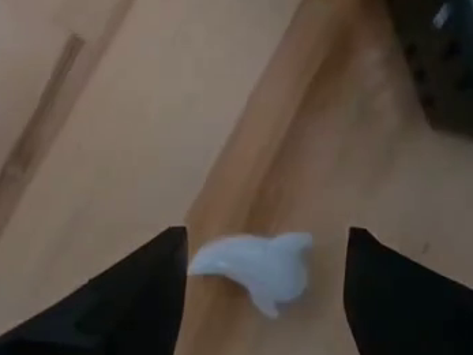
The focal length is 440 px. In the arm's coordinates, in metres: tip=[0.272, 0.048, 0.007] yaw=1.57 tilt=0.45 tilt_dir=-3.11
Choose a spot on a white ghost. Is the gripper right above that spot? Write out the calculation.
White ghost: at (259, 261)
Going straight down, the gripper lands at: (266, 250)
Gap right in the image ~ -0.002 m
Gap up in the image ~ -0.003 m
Image right, in the arm's axes = (cos(yaw), sin(yaw)) = (cos(1.57), sin(1.57)) = (0.001, 1.000)
Image up, in the arm's axes = (-sin(yaw), cos(yaw)) = (-1.000, 0.001)
Move = gap right * image right + gap up * image up = -0.002 * (0.001, 1.000) + (-0.003) * (-1.000, 0.001) = (0.003, -0.002) m
Target = tip + move = (0.272, 0.048) + (0.003, -0.002) = (0.275, 0.046) m
Length of the move = sqrt(0.003**2 + (-0.002)**2) = 0.004 m
Lined up (within 0.02 m)? 0.004 < 0.02, so yes
